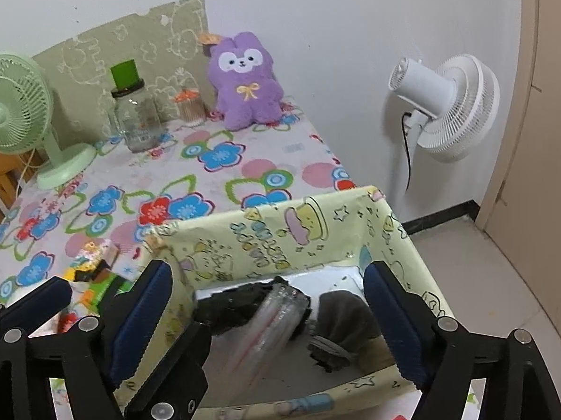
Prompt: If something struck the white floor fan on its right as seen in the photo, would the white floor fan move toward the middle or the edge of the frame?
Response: the middle

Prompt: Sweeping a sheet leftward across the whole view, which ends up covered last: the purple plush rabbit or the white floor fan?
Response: the purple plush rabbit

